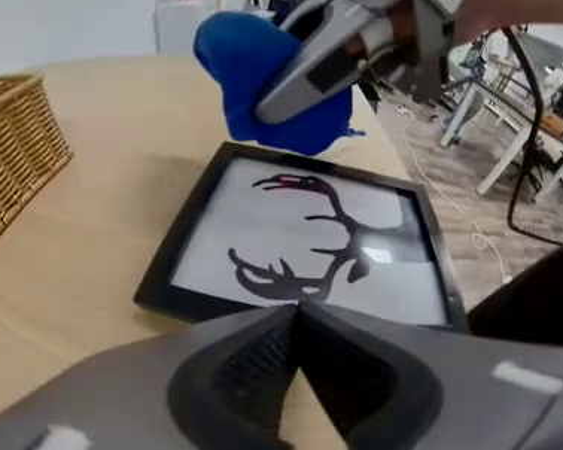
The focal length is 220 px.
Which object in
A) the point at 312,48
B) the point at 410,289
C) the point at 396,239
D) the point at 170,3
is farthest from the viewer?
the point at 170,3

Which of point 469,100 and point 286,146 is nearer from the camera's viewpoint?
point 286,146

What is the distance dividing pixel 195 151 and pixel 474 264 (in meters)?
1.549

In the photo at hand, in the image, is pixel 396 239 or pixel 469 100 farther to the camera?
pixel 469 100

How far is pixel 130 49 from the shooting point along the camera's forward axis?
82.0 cm

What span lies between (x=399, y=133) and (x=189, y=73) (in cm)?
217.4

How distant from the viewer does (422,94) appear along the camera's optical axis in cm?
14.8

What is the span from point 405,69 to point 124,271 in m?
0.240

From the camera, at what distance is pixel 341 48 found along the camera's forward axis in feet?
0.333

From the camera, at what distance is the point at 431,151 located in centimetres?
180.3

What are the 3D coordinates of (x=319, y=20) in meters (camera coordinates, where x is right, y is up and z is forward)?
(0.028, 0.155, 0.129)

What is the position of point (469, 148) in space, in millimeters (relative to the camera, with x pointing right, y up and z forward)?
(2177, 835, 2023)

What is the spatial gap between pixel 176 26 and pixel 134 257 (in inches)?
58.33

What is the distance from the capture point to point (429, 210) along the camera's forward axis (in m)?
0.183

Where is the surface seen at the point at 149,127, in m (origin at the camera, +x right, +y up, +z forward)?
(-0.153, 0.109, 0.223)

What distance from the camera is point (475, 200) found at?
1453mm

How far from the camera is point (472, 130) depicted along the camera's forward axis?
2310 mm

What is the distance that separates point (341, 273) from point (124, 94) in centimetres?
38.0

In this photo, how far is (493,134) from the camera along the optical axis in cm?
235.0

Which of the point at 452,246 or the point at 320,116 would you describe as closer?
the point at 320,116

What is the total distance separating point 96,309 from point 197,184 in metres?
0.110

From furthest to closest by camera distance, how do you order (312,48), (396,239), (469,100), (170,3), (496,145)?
(496,145)
(469,100)
(170,3)
(396,239)
(312,48)

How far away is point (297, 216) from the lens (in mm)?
164
